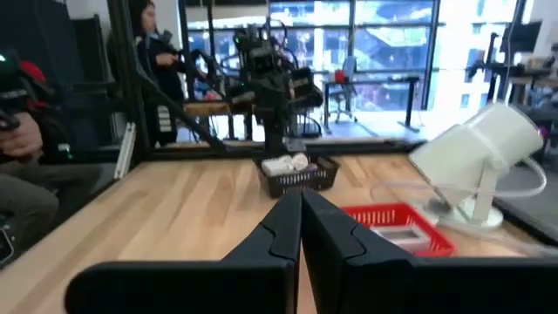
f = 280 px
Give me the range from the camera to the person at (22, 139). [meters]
0.617 meters

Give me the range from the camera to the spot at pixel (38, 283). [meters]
0.341 meters

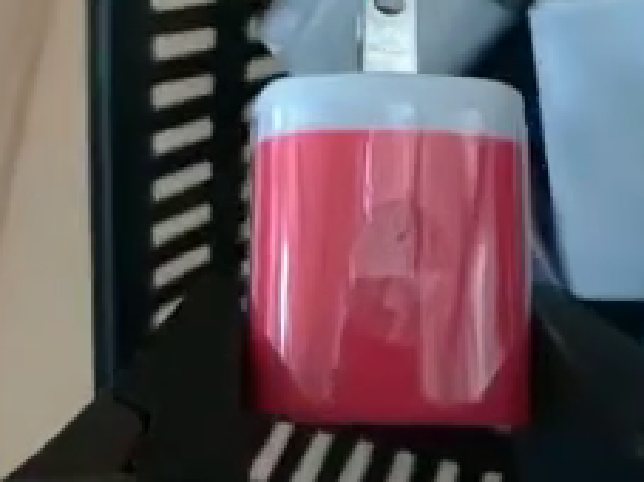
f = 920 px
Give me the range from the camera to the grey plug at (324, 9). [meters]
0.124 meters

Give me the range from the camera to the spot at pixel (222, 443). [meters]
0.071 meters

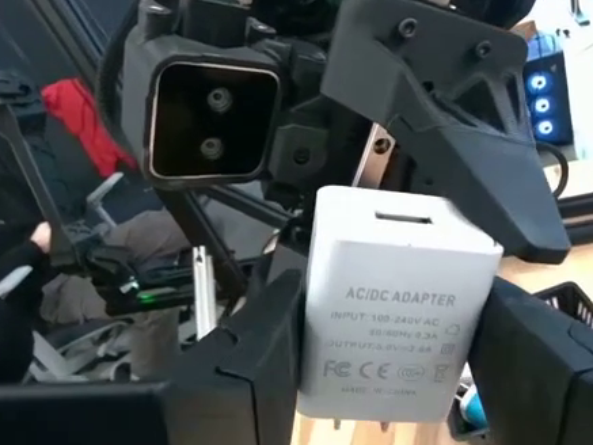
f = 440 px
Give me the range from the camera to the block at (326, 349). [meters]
0.091 meters

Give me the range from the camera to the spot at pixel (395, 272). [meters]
0.083 meters

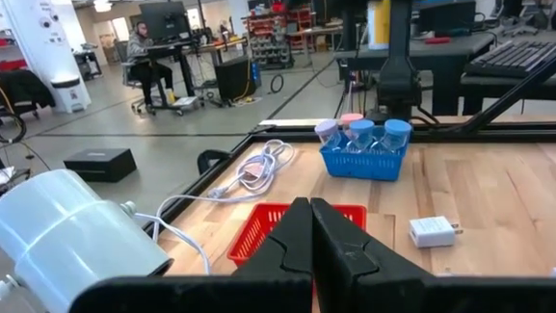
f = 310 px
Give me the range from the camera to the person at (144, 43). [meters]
3.846 meters

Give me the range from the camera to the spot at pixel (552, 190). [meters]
0.466 meters

